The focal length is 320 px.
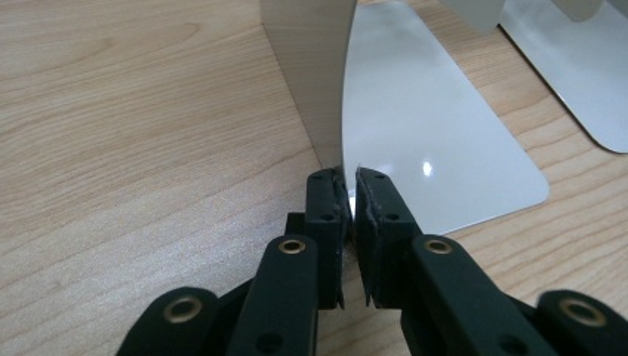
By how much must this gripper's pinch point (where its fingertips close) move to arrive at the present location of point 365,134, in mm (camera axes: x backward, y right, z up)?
(-22, 12, 26)

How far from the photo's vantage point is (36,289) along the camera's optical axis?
0.313ft

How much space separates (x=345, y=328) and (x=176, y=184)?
7.6 cm

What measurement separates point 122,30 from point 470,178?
17.8cm

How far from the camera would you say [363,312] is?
98 millimetres

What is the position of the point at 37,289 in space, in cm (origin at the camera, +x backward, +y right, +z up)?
(-9.6, -8.3, -3.3)

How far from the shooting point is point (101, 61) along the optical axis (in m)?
0.15

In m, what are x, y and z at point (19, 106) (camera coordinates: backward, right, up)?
(-0.131, -0.121, 0.030)

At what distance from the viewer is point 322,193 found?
87 mm

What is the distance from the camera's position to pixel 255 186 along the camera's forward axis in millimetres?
119

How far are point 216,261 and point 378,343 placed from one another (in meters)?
0.06

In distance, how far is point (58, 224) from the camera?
10.6 cm

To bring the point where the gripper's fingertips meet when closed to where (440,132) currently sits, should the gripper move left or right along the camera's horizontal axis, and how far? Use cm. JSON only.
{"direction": "right", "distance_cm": 4.5}

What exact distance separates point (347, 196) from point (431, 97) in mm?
81

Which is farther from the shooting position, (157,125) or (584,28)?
(584,28)

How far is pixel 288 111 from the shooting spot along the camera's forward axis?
5.47 inches

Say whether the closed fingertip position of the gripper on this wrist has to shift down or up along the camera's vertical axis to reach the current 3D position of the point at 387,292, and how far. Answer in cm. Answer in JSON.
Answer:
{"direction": "down", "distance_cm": 1.9}

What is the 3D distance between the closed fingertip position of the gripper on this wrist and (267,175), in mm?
30

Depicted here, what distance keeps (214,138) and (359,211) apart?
0.07 meters

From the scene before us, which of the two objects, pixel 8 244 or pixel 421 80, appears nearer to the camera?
pixel 8 244

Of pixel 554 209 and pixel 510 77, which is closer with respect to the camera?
pixel 554 209

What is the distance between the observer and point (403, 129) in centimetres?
13.8

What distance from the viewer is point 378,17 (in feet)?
0.59

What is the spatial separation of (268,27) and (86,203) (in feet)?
0.36

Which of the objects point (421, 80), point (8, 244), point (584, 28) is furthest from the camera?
point (584, 28)

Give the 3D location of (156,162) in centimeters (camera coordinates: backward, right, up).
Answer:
(-12.1, -6.0, 0.6)

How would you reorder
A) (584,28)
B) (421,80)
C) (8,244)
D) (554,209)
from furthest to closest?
1. (584,28)
2. (421,80)
3. (554,209)
4. (8,244)
